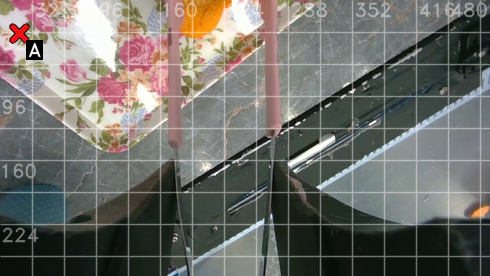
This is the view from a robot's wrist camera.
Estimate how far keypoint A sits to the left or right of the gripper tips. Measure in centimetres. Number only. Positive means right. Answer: -15.2
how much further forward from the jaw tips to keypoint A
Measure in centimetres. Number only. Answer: 10.3
